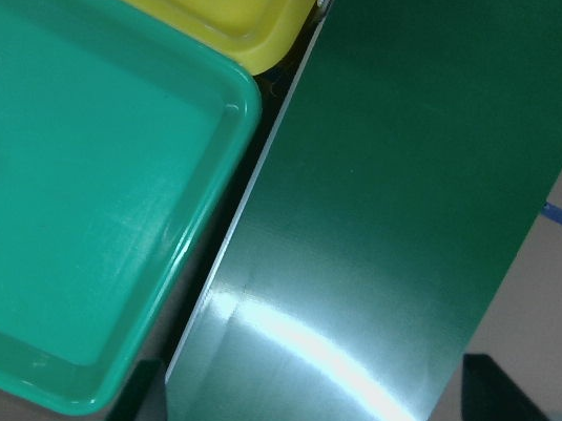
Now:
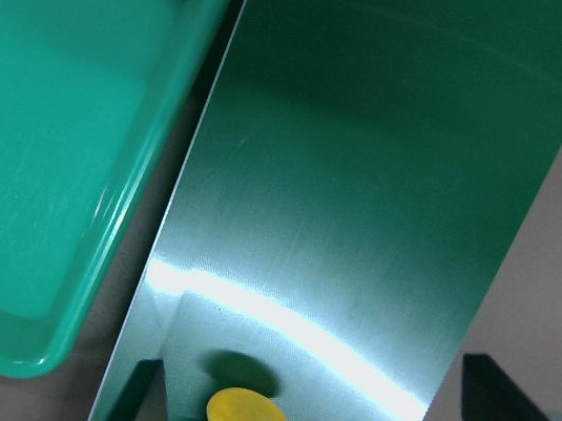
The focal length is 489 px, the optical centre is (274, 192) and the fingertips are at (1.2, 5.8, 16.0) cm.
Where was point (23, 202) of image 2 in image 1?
[82, 270]
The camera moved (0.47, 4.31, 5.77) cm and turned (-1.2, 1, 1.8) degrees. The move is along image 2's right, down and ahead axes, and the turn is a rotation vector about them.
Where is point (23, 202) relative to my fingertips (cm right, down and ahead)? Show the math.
In image 1: (82, 270)
Lens distortion: small
Corrected for the turn = (82, 270) rotated by (1.2, -1, -1.8) degrees = (75, 266)
Shift in y = 266 − 202 = 64 px
Pixels from centre = 266 − 192 = 74 px
Depth = (focal length × move down − pixels from centre × move ahead) ÷ shift = (489 × 4.31 − 74 × 5.77) ÷ 64 = (2107.59 − 426.98) ÷ 64 = 1680.61 ÷ 64 = 26.3 cm
Right of the camera = (x − centre x) × depth ÷ focal length = (23 − 274) × 26.3 ÷ 489 = -13.5 cm
Down from the camera = (y − centre y) × depth ÷ focal length = (202 − 192) × 26.3 ÷ 489 = 0.5 cm
Offset = (right, down, depth) − fingertips = (-13.5, 0.5, 26.3) − (1.2, 5.8, 16.0) = (-14.7, -5.3, 10.3) cm
Between the fingers? no
